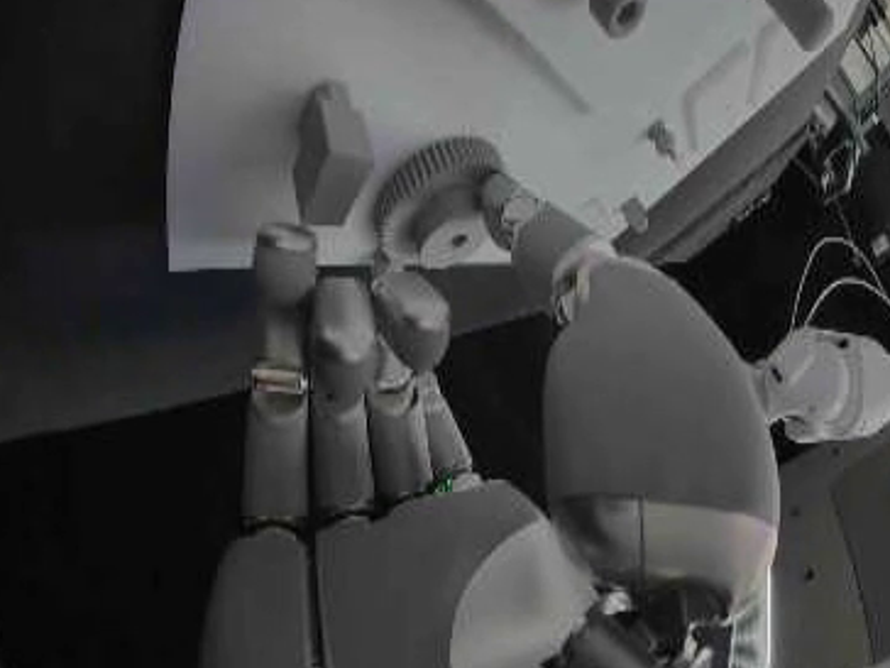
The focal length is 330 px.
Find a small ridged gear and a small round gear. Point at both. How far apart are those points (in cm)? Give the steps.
Small ridged gear: at (453, 162), depth ~ 11.5 cm
Small round gear: at (429, 211), depth ~ 12.2 cm
Difference in the image plane ~ 1.6 cm
Depth difference = 12.2 - 11.5 = 0.7 cm
Total distance = sqrt(difference in the image plane**2 + depth difference**2) = sqrt(1.6**2 + 0.7**2) = 1.7 cm
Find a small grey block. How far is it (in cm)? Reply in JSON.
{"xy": [333, 160], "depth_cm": 6.6}
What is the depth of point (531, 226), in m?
0.098
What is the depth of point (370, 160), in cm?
7.2
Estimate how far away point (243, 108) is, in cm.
6.8
